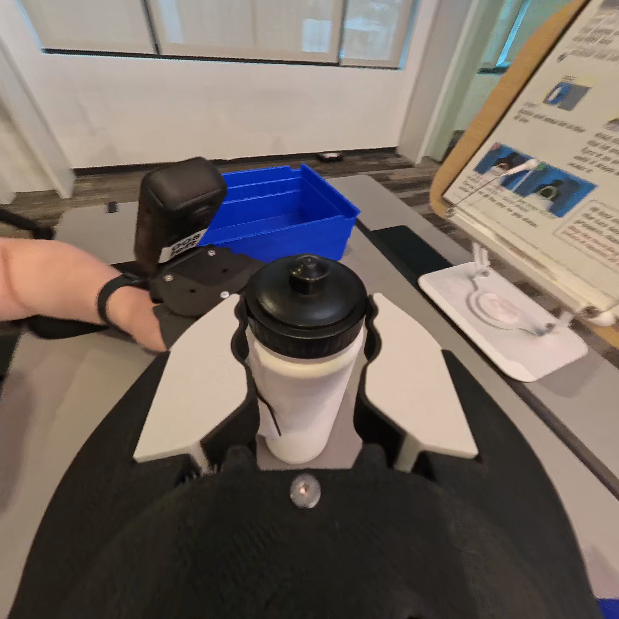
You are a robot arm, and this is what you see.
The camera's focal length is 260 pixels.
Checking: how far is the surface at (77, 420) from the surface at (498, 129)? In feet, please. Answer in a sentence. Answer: The actual distance between the surface at (77, 420) and the surface at (498, 129) is close to 2.0 feet.
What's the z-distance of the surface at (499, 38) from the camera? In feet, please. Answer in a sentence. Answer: The surface at (499, 38) lies at roughly 9.5 feet from the camera.
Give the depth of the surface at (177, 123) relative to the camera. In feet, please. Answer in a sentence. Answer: The distance from the camera to the surface at (177, 123) is 7.4 feet.
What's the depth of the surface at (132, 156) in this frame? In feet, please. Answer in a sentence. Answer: The camera is separated from the surface at (132, 156) by 7.4 feet.
